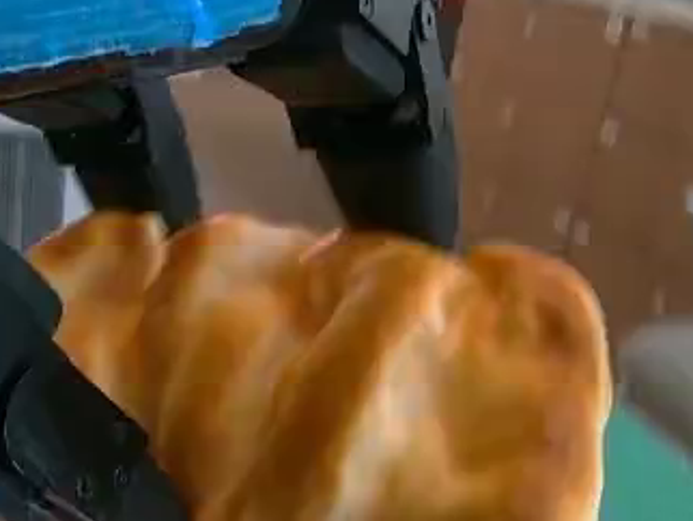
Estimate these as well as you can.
the spot at (519, 175) depth value = 2.36 m.
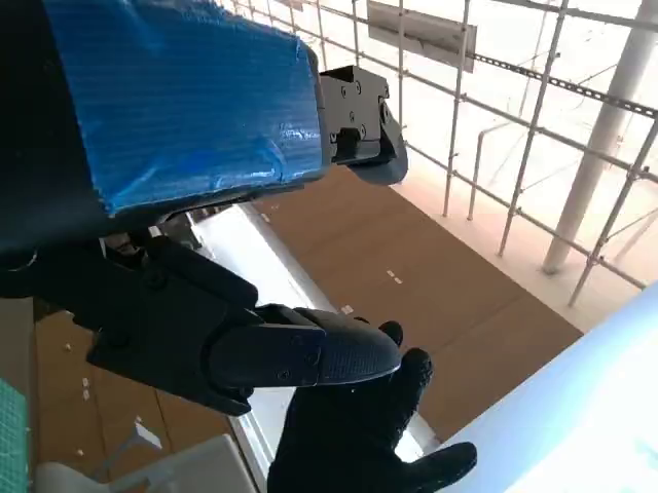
the spot at (523, 51) depth value = 2.33 m.
